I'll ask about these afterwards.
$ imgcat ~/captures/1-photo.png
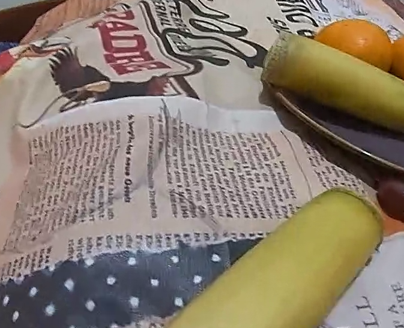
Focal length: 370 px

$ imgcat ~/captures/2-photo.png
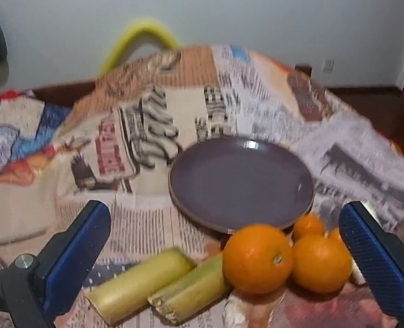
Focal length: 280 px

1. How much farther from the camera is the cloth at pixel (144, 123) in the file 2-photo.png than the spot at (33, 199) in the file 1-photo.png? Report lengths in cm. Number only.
32.5
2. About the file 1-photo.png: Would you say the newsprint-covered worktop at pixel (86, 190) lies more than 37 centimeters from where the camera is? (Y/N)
N
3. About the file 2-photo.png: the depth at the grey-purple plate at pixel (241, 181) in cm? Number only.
38.2
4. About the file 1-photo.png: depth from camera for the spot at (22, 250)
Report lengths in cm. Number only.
14.8
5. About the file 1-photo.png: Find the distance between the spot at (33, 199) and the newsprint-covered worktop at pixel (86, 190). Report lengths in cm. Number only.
3.5
